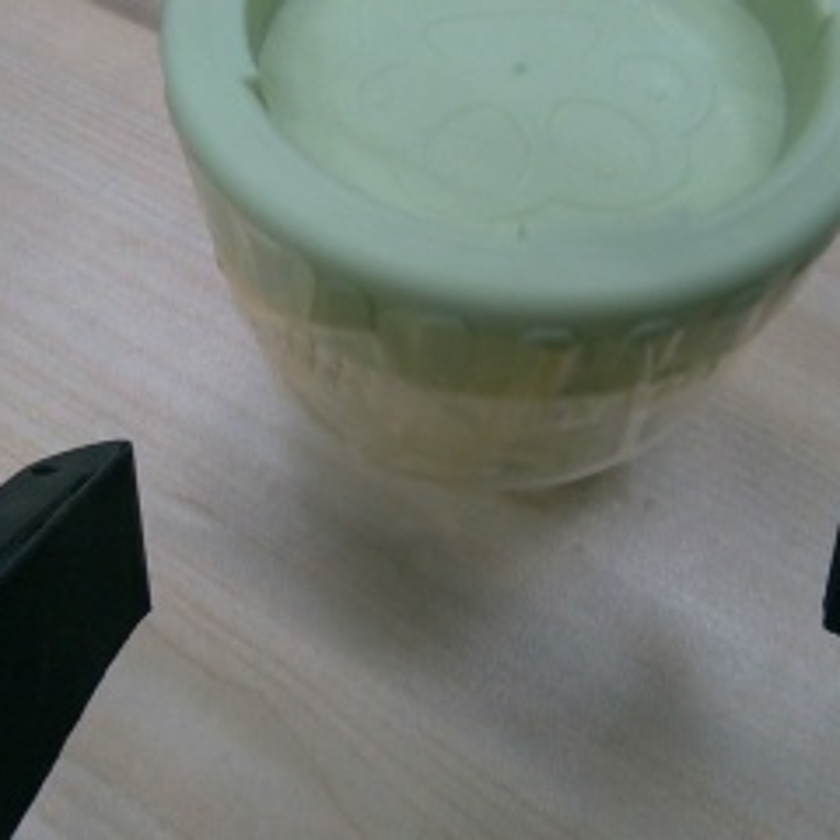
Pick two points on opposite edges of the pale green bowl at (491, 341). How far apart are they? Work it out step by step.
Real size ≈ 6.1 cm
Edge pixels: (215, 243), (827, 243)
Apparent size = 827 - 215 = 612 px
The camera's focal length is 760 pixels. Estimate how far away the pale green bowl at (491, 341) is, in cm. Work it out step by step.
Depth = focal length · real size / apparent size = 760 · 6.1 / 612 = 7.6 cm
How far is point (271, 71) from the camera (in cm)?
8.8
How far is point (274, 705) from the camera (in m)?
0.124
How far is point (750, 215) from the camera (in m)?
0.069
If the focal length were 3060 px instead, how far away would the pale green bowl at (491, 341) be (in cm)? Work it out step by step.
Depth = focal length · real size / apparent size = 3060 · 6.1 / 612 = 30.5 cm
